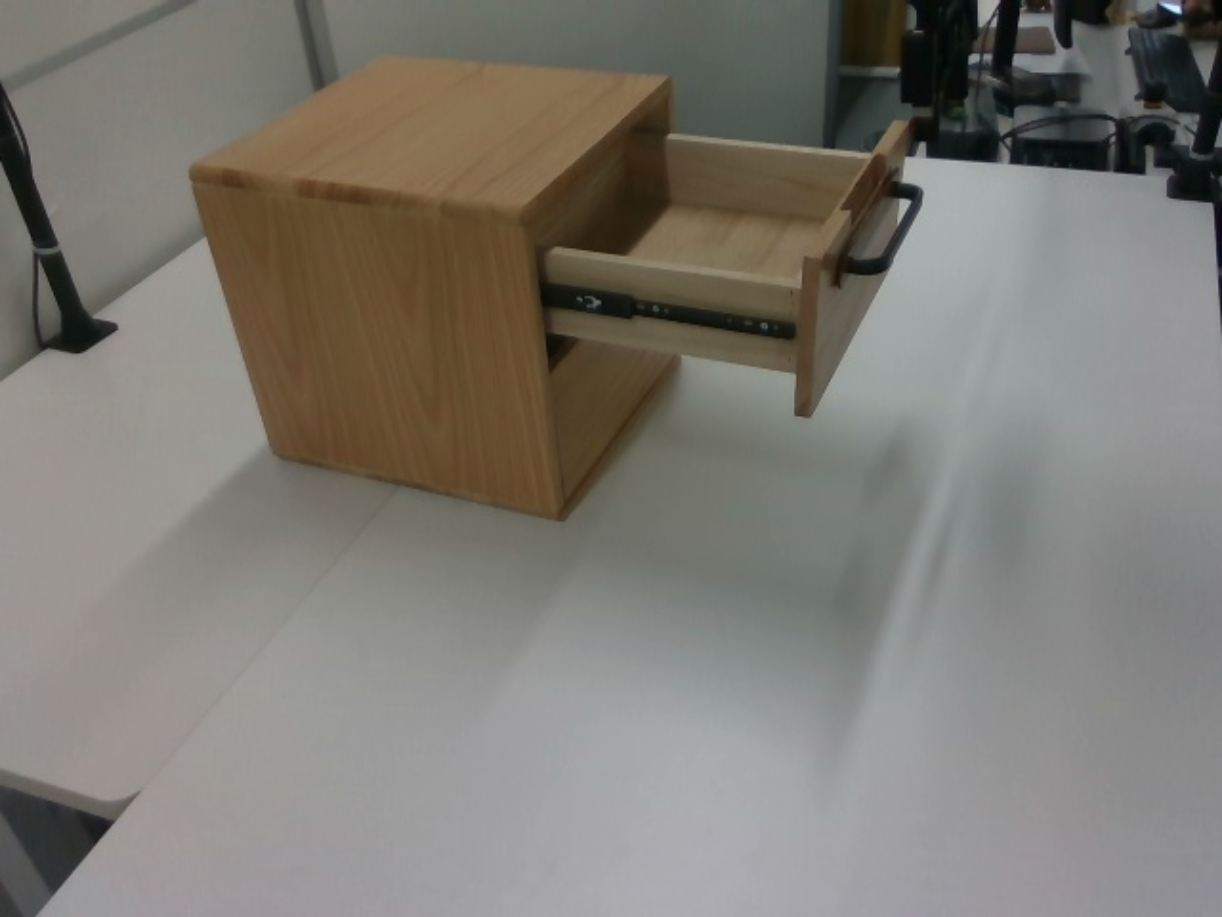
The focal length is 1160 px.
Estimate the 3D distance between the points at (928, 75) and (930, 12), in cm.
5.3
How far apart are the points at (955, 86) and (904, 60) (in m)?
0.14
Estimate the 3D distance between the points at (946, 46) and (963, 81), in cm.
9.5
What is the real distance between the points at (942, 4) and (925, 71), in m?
0.06
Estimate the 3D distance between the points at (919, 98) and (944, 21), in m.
0.07
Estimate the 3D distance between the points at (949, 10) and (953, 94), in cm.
11.2
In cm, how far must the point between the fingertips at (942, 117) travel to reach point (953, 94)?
4.3
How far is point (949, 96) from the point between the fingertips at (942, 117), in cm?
4.3
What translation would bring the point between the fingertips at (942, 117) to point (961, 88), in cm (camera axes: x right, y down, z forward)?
2.3, -3.2, 1.9
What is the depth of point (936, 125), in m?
1.02
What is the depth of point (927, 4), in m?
0.97
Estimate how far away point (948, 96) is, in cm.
110.1
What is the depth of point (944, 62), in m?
1.00
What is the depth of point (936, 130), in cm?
102.8
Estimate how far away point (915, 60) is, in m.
0.98
